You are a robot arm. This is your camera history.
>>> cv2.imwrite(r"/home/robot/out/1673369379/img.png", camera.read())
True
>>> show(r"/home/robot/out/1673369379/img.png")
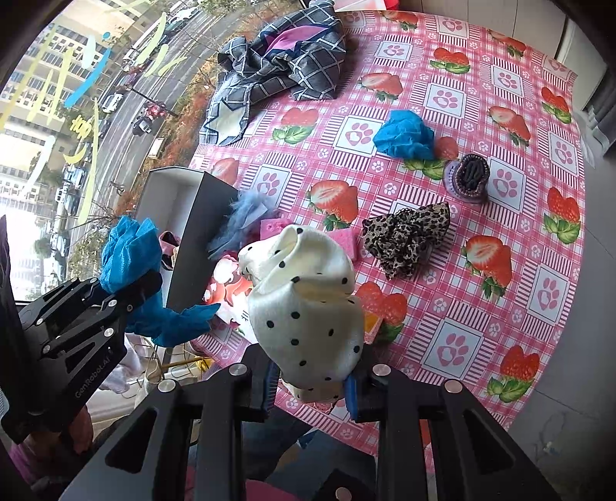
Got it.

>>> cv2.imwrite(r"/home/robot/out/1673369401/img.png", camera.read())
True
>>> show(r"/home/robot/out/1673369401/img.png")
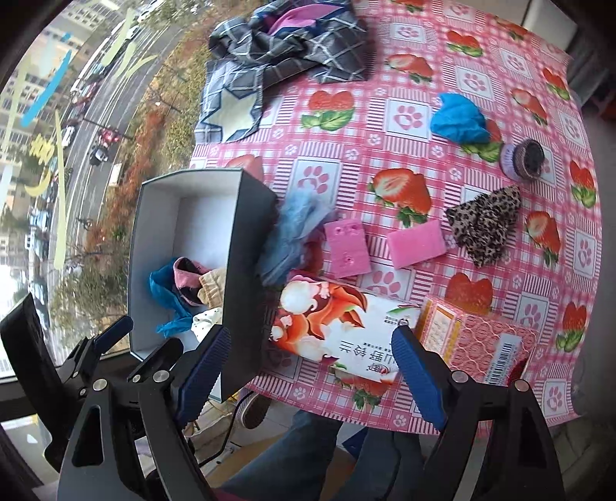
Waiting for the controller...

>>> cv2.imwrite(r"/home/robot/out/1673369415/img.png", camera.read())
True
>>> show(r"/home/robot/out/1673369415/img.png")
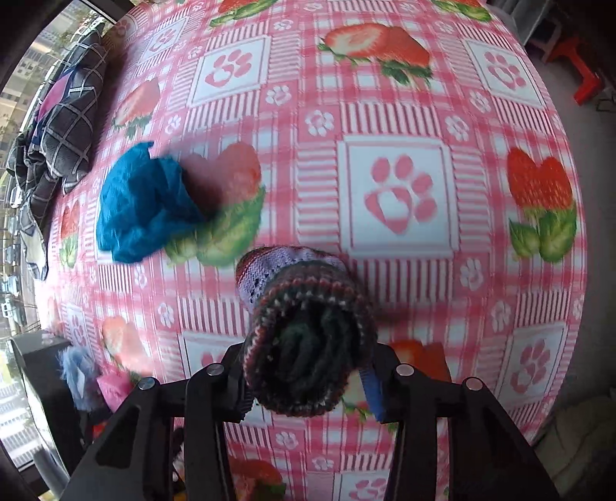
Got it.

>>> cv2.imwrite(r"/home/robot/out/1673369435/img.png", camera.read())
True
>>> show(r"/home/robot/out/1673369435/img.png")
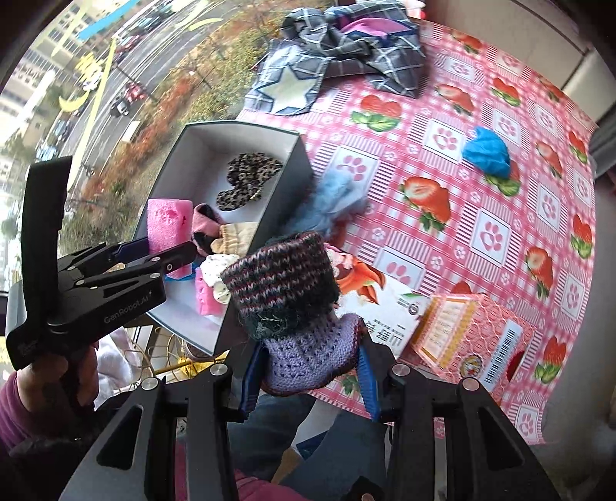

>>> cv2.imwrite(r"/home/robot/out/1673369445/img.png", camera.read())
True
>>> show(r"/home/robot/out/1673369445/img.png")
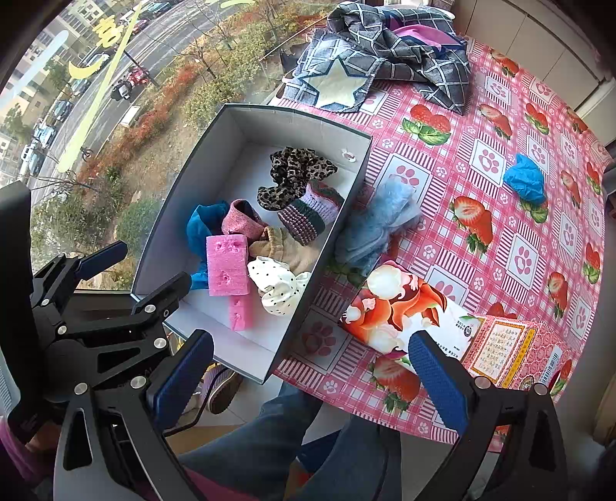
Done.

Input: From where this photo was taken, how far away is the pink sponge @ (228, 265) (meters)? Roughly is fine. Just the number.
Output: 0.25
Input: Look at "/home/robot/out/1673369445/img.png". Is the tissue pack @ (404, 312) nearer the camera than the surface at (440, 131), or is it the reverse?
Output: tissue pack @ (404, 312)
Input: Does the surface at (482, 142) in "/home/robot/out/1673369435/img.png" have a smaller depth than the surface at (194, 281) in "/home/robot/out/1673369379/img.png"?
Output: yep
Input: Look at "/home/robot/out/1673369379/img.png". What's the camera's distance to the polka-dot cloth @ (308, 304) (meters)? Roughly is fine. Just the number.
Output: 0.07
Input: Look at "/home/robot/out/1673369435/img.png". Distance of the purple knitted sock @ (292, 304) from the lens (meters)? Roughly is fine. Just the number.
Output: 0.09
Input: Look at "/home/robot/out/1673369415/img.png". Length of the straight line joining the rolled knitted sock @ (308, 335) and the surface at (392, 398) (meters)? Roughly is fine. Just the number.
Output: 0.04
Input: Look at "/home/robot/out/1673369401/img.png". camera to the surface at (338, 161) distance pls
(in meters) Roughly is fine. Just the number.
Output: 0.31
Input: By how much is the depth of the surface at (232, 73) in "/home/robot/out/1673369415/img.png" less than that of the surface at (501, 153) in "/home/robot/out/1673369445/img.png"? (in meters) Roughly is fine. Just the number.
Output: 0.15
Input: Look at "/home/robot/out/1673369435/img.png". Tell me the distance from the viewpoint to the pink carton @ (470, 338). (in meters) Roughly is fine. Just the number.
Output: 0.15
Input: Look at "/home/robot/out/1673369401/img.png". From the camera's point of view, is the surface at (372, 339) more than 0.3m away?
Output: nope
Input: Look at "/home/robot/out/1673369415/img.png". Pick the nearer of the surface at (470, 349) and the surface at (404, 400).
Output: surface at (404, 400)
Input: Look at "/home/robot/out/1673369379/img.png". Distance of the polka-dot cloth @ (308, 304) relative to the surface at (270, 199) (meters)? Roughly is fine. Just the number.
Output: 0.34
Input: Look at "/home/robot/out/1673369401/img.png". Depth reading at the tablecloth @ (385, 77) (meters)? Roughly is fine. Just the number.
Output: 0.29
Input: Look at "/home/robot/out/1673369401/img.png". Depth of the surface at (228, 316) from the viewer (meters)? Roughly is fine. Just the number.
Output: 0.25
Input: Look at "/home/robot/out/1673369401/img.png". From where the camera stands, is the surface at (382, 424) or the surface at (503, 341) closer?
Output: surface at (503, 341)
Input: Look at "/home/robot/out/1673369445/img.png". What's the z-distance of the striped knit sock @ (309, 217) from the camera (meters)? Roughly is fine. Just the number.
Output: 0.26
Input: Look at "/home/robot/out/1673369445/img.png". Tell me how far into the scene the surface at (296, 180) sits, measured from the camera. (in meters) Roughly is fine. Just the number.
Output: 0.29
